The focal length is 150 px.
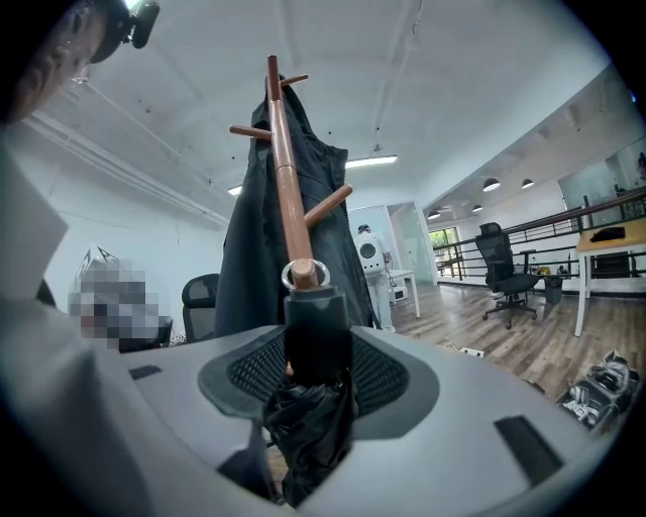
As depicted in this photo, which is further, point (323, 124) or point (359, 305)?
point (323, 124)

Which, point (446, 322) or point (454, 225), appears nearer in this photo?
point (446, 322)

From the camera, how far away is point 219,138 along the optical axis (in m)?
2.136

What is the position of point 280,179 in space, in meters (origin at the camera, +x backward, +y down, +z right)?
(-0.204, -0.110, -0.062)

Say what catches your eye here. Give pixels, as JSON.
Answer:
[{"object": "folded black umbrella", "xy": [308, 423]}]

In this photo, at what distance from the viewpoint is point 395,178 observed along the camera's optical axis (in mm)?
3839

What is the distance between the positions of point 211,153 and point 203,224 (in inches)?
68.17

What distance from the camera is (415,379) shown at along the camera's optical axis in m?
0.039

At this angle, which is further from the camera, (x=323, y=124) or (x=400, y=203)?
(x=400, y=203)

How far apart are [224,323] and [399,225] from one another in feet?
15.458

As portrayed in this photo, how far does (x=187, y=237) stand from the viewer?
106.31 inches

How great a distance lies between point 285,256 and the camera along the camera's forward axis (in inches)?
8.60

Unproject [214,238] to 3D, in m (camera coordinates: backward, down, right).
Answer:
(-3.570, -0.436, -2.892)

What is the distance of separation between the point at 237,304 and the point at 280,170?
21.8 centimetres

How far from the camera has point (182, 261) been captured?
2.474m

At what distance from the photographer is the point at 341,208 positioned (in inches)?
11.43

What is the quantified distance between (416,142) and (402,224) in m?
2.230

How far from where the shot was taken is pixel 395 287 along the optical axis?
9.827ft
